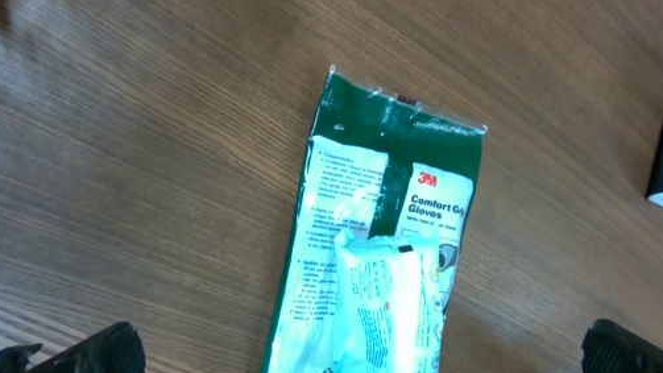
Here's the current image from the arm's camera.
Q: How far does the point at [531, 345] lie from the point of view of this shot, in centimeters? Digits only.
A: 35.1
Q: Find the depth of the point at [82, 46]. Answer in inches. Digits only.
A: 9.5
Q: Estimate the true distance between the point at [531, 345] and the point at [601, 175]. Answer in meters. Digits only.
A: 0.167
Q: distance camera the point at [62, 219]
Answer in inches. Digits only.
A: 9.4
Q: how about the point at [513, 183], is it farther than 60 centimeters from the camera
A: no
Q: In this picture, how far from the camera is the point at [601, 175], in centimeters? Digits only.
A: 37.2
